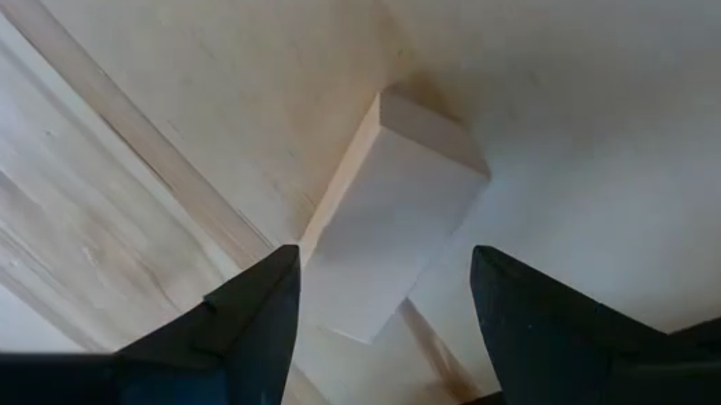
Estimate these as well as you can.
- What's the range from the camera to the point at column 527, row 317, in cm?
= 8.3
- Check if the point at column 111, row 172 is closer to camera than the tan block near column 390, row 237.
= No.
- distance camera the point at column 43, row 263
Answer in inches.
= 6.7
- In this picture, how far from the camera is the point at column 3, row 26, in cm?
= 12.5
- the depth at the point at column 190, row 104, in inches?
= 5.3
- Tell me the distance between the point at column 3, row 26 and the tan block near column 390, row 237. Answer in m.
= 0.126
